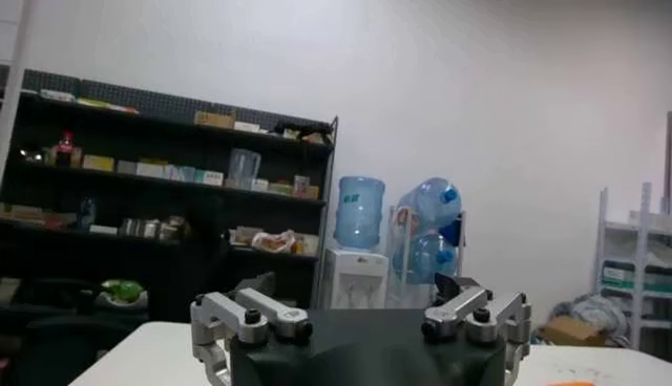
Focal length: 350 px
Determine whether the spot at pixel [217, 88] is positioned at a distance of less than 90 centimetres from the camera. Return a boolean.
False

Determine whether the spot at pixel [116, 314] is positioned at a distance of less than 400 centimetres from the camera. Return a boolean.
True

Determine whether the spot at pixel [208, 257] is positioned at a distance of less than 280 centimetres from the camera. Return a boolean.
True

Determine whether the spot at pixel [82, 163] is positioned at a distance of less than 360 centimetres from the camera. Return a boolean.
True

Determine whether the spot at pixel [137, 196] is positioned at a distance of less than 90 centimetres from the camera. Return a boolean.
False

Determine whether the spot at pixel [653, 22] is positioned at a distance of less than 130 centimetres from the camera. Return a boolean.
False

